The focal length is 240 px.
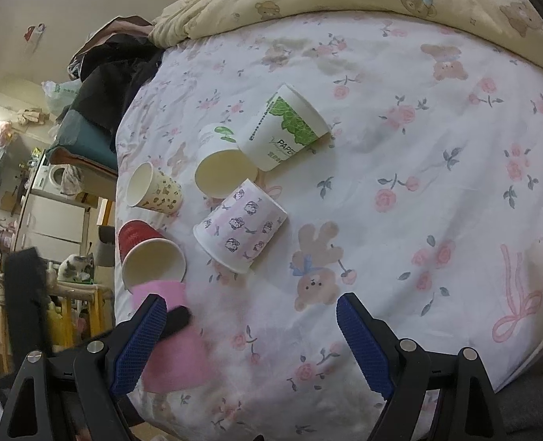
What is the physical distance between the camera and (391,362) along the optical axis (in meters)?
0.064

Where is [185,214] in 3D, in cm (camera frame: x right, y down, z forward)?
(-12.4, -0.9, 33.9)

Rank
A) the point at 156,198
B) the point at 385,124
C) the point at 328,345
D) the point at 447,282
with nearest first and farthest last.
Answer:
the point at 447,282 < the point at 328,345 < the point at 385,124 < the point at 156,198

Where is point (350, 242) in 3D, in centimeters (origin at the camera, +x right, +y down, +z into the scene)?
(6.8, 1.9, 20.2)

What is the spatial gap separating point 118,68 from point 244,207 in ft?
3.398

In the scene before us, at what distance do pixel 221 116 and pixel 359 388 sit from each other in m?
0.399

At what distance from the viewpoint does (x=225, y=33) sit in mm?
463

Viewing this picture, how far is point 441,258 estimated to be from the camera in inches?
5.82

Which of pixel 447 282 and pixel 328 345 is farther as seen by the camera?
pixel 328 345

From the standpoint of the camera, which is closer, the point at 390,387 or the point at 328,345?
the point at 390,387

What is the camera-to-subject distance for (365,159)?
21.6 centimetres

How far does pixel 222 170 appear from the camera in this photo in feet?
0.844

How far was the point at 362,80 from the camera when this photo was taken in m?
0.233

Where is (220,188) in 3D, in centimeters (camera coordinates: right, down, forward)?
(-5.9, -3.8, 27.5)

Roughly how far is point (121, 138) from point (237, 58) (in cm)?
39.8

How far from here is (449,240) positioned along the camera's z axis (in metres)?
0.147

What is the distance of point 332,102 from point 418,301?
0.224m

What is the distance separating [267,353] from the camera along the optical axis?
20.7 cm

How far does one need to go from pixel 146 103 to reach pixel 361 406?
761mm

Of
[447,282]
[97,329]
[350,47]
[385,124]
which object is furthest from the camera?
[97,329]

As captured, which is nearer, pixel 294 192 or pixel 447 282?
pixel 447 282

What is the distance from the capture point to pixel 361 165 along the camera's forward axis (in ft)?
0.712

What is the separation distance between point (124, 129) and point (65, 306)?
4.706ft
